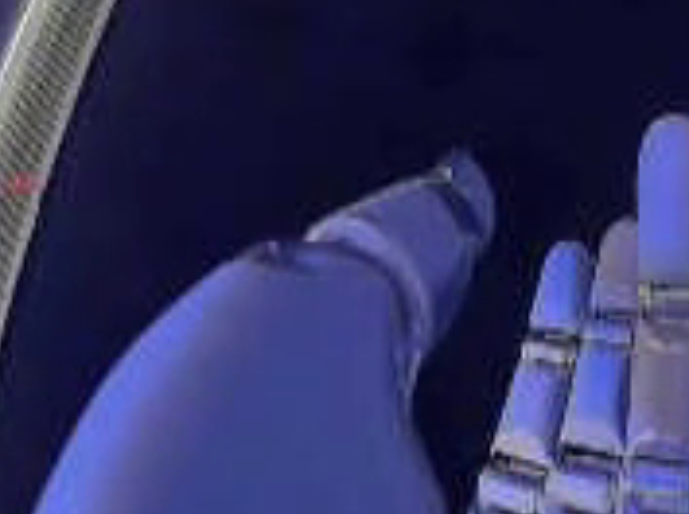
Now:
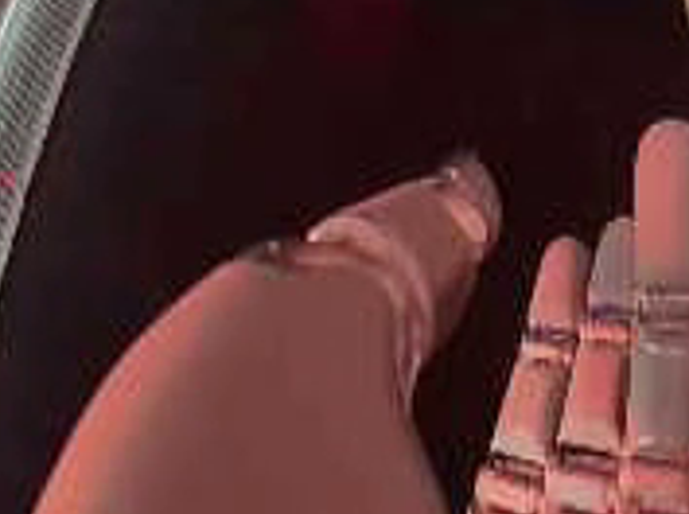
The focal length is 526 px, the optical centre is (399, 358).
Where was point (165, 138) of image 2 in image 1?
[180, 148]
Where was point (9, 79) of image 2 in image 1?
[24, 85]
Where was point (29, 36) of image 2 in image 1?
[44, 43]
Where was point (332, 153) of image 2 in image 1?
[350, 168]
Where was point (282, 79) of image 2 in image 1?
[299, 91]
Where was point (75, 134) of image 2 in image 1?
[90, 141]
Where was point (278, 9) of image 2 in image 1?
[295, 20]
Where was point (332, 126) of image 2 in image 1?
[350, 140]
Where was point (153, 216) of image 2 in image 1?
[168, 226]
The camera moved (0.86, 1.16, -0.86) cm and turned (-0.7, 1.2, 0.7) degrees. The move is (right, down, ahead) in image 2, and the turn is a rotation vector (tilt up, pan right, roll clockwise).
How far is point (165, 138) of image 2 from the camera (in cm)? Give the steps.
In image 1: (180, 148)
Lens distortion: too large to triangulate
Estimated depth ≈ 103.1 cm
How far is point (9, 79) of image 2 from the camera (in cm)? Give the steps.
In image 1: (24, 85)
Lens distortion: too large to triangulate
Estimated depth ≈ 121.6 cm
